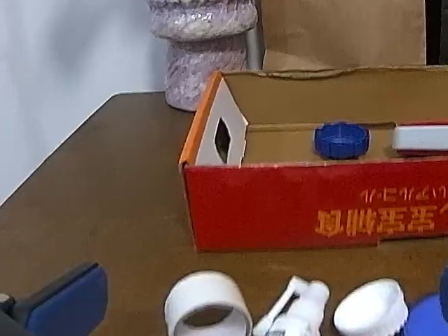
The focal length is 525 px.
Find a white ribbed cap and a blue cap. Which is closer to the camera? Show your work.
White ribbed cap: pixel (371, 313), depth ~ 27.0 cm
Blue cap: pixel (342, 140), depth ~ 49.6 cm
Comparison: 27.0 < 49.6
Closer to the camera: white ribbed cap
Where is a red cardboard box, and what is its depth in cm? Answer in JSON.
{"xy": [376, 206], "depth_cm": 35.0}
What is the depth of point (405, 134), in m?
0.465
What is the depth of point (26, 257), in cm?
36.6
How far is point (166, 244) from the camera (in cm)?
38.0
